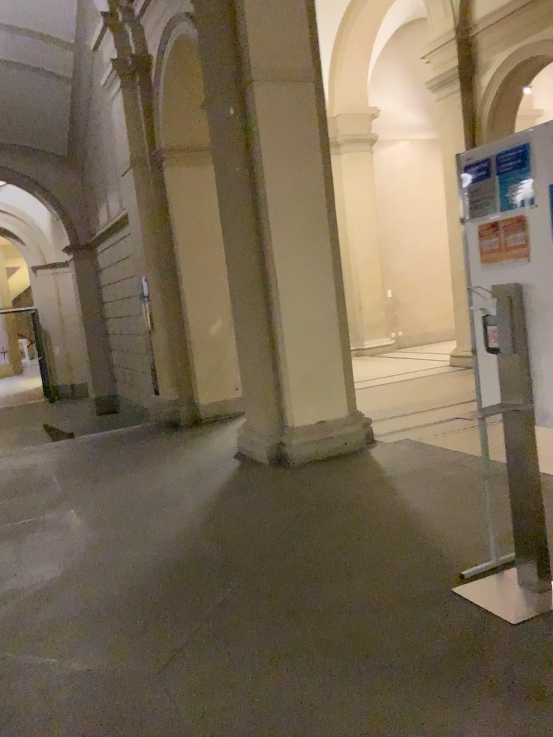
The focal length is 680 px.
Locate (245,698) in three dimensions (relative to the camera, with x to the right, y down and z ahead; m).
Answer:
(-0.11, 1.18, 2.40)

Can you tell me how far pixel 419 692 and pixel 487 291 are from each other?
1.62 meters

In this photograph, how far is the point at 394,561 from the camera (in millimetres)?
3439

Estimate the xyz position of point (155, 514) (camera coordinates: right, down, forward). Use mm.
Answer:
(-835, 1008, 4670)

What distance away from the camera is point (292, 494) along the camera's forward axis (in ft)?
15.5

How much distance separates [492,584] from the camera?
3001mm

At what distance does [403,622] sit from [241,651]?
2.24 feet

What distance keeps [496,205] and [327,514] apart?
2.23 m

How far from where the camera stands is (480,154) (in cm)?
289

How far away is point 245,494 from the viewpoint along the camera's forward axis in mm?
4851

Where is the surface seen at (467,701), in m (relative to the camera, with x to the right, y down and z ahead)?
(0.63, 1.10, 2.23)

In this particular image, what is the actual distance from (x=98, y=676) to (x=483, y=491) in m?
1.91

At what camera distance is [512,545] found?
319 centimetres

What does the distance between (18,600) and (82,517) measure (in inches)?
51.7

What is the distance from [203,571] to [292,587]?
0.56m

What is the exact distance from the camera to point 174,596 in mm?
3308

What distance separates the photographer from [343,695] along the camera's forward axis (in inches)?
92.5

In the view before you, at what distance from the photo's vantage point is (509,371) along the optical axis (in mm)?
2870
